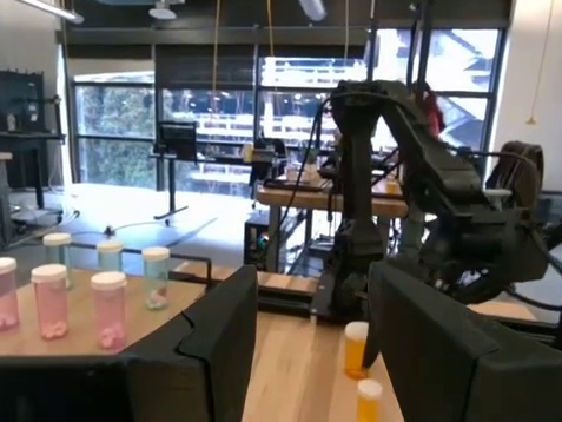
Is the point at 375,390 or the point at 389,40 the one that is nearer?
the point at 375,390

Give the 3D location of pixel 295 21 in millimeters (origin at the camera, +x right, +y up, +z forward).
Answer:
(162, 2183, 4407)

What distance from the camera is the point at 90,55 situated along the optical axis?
16.046 feet

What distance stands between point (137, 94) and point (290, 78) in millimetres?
1991

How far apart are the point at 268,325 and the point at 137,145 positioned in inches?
190.61

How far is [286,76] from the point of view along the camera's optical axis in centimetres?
450.7

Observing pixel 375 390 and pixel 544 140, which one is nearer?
pixel 375 390

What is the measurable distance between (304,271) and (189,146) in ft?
7.57

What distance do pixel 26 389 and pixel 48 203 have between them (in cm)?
504.5

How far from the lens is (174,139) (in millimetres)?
4303

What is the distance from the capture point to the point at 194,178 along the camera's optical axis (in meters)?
4.83

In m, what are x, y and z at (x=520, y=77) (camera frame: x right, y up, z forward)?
(2.458, 1.375, 3.923)

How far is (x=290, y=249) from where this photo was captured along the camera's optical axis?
2.92 m

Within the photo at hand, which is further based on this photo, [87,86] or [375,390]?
[87,86]

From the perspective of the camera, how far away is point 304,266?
2730 millimetres

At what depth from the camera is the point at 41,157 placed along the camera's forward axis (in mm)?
4008

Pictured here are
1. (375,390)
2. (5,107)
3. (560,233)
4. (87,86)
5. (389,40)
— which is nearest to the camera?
(375,390)

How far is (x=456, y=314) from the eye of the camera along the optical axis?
2.85 inches

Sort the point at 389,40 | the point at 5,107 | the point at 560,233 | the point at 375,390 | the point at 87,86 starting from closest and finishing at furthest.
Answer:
the point at 375,390 < the point at 560,233 < the point at 5,107 < the point at 389,40 < the point at 87,86

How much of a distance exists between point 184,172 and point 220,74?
129.0 cm

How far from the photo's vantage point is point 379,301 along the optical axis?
0.309ft

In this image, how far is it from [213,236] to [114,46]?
293.9cm

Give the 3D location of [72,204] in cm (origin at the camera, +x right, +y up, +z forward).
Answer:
(-248.5, 7.7, 449.6)
